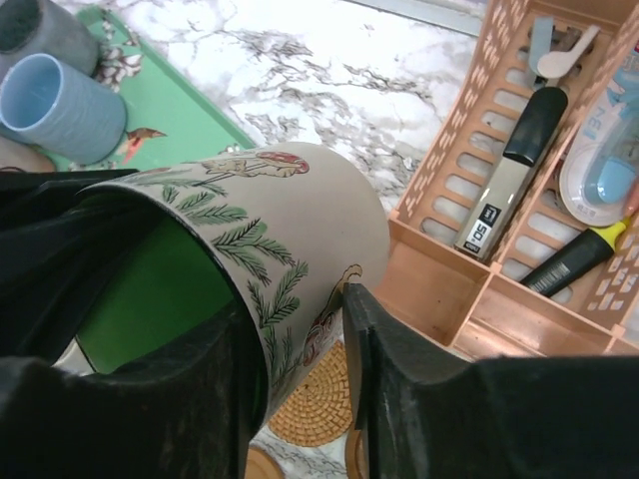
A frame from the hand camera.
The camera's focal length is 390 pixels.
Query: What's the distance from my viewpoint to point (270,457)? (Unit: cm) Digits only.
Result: 37.1
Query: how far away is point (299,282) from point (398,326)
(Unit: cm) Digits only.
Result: 3.9
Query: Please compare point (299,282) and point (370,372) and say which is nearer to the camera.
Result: point (370,372)
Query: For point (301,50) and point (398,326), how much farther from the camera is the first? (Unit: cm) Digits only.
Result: 34.4
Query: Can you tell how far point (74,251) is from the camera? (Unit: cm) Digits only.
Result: 12.2
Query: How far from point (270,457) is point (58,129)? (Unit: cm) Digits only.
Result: 40.3
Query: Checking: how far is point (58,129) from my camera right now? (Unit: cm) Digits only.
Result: 41.7
